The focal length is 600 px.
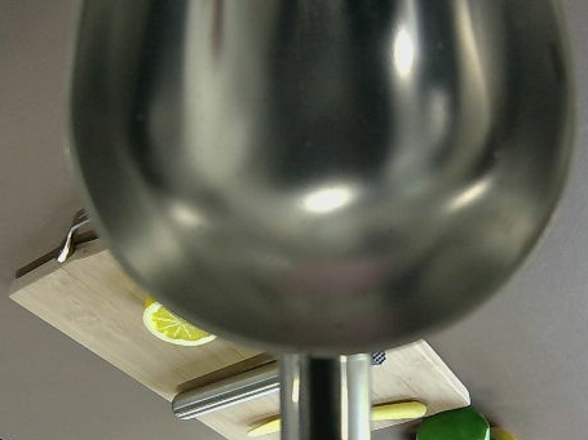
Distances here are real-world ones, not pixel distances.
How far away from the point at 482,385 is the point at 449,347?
6.8 centimetres

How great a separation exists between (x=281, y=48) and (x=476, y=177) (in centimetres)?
4.3

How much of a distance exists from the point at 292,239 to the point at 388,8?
0.048 m

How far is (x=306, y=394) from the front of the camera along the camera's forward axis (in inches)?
4.33

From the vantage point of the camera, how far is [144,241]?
10.7 cm

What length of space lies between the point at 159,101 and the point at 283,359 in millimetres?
53

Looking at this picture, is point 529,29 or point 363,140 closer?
point 363,140

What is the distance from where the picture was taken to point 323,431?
0.109m

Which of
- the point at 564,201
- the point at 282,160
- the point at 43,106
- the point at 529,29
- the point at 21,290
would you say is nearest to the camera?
the point at 282,160

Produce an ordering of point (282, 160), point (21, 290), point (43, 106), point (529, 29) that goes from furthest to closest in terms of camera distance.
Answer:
point (21, 290) > point (43, 106) > point (529, 29) > point (282, 160)

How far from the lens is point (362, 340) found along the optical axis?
0.107m

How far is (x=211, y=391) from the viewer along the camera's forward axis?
0.504 metres

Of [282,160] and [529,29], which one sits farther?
[529,29]

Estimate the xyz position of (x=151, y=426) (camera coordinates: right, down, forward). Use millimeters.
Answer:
(-148, 216, 612)

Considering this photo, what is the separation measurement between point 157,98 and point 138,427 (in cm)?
57.8

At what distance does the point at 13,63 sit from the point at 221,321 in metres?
0.286

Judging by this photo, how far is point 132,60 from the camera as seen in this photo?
0.108m

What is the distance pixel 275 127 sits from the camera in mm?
107

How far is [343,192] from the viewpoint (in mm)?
107

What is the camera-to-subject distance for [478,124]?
0.115m

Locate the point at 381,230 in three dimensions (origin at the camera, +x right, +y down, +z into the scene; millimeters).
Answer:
(16, 2, 108)

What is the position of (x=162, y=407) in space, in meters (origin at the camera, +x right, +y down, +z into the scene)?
(-0.131, 0.186, 0.585)

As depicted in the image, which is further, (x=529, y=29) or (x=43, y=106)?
(x=43, y=106)
